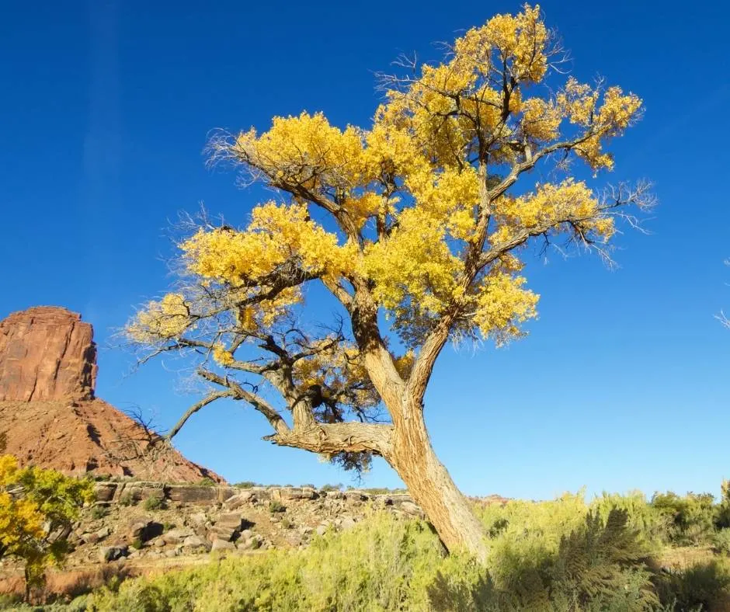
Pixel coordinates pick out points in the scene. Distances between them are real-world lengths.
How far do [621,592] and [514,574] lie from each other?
1755mm

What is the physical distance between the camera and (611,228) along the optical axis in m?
12.1

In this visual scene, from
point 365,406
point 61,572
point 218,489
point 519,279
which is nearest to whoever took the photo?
point 519,279

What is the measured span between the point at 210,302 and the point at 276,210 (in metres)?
2.41

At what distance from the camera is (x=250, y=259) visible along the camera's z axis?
10.6 metres

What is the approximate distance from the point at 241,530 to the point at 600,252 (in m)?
26.5

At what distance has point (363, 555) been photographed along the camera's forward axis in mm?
8375

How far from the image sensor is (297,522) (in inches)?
1331

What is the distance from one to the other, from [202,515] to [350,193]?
90.0 feet

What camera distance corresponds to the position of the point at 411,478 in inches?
391

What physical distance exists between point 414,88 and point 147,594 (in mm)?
11081

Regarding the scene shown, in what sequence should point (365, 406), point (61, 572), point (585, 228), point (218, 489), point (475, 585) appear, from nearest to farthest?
point (475, 585) < point (585, 228) < point (365, 406) < point (61, 572) < point (218, 489)

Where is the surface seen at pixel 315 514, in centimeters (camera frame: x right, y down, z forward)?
(-331, 1399, 3556)

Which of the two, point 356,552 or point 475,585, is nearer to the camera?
point 475,585

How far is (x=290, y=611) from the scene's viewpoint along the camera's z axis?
23.8 feet

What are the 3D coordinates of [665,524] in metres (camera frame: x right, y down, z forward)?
(7.56, 5.51, 13.36)

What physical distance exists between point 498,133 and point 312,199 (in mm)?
4635

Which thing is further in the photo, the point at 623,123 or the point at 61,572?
the point at 61,572

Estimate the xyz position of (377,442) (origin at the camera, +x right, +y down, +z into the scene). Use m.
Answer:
(0.24, 2.71, 10.52)

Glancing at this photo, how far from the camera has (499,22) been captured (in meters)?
11.2

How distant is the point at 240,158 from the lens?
12.3 metres

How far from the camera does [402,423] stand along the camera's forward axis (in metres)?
10.2

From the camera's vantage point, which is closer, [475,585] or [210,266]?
[475,585]
